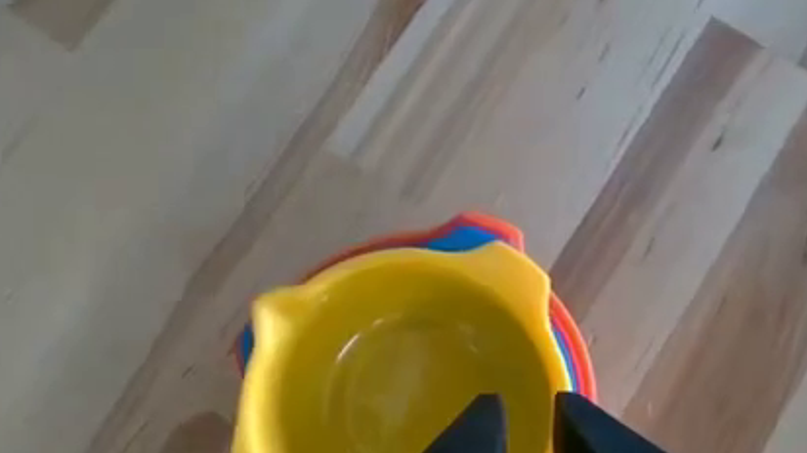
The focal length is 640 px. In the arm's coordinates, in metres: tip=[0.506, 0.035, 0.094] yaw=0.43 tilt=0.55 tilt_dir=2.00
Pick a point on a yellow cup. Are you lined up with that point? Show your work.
Yellow cup: pixel (387, 407)
Going straight down, the gripper lands at: (506, 423)
Gap right in the image ~ -0.035 m
Gap up in the image ~ 0.004 m
Image right, in the arm's axes = (cos(yaw), sin(yaw)) = (cos(0.43), sin(0.43)) = (0.909, 0.417)
Image up, in the arm's axes = (-sin(yaw), cos(yaw)) = (-0.417, 0.909)
Move = gap right * image right + gap up * image up = -0.035 * (0.909, 0.417) + 0.004 * (-0.417, 0.909) = (-0.033, -0.011) m
Target = tip + move = (0.506, 0.035) + (-0.033, -0.011) = (0.473, 0.024) m
Length of the move = sqrt((-0.033)**2 + (-0.011)**2) = 0.035 m
Lined up (within 0.02 m)? 0.035 >= 0.02, so no
